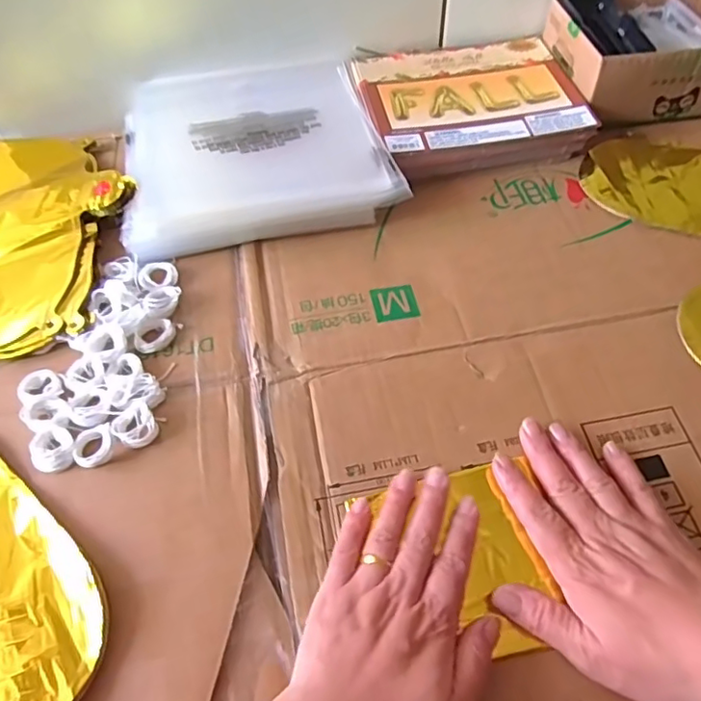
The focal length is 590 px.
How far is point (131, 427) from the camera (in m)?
0.381
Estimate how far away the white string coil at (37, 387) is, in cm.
40.3
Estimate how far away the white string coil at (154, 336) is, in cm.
42.8
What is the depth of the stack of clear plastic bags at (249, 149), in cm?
54.0
